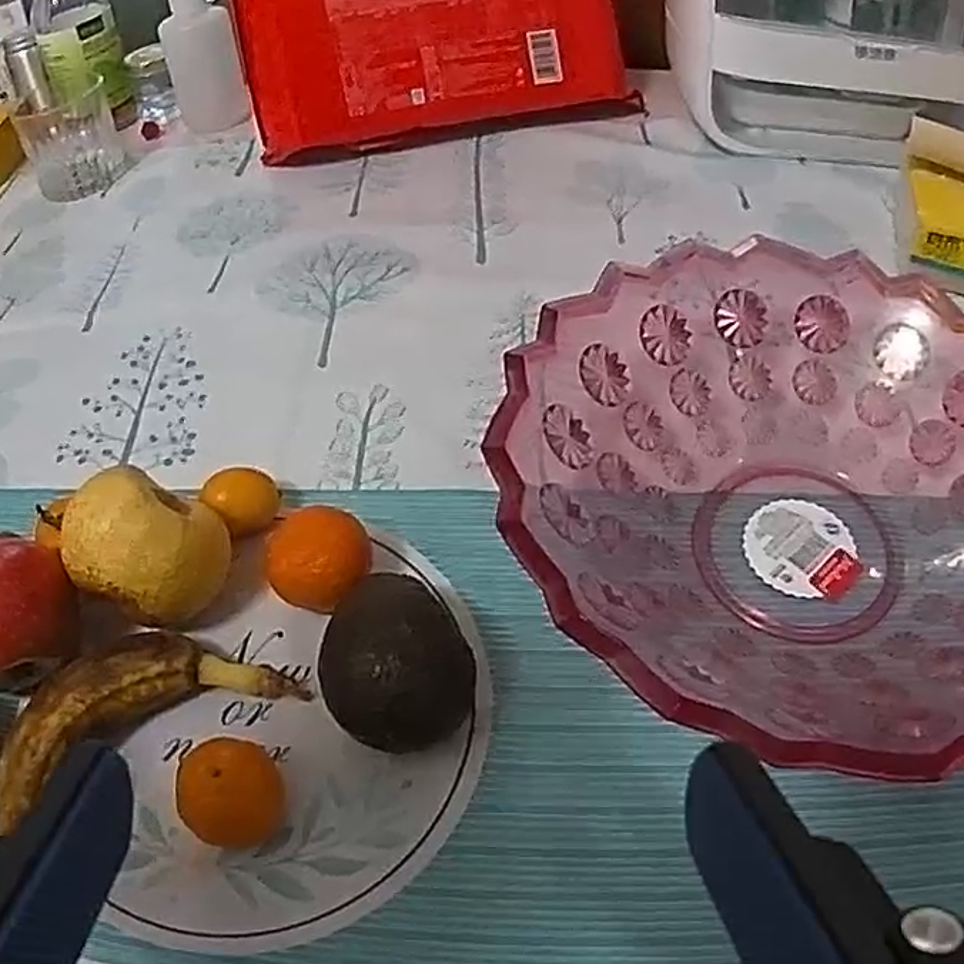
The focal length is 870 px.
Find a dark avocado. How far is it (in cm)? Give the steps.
Pixel: (400, 663)
Edges: (323, 700), (461, 632)
Size in the image = sqrt((461 - 323)^2 + (700 - 632)^2) = 154 px
Physical size: about 5.4 cm
Distance from the camera = focal length * physical size / size in the image = 870 * 5.4 / 154 = 30.5 cm
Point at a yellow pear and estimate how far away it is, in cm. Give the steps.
Pixel: (146, 542)
Edges: (63, 510), (225, 583)
Size in the image = sqrt((225 - 63)^2 + (583 - 510)^2) = 178 px
Physical size: about 7.3 cm
Distance from the camera = focal length * physical size / size in the image = 870 * 7.3 / 178 = 35.7 cm
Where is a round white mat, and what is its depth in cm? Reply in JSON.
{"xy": [407, 863], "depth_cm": 29.6}
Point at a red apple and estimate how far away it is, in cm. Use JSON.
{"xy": [7, 613], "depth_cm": 32.0}
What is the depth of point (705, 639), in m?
0.318
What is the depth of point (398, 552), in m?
0.385
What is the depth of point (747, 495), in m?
0.380
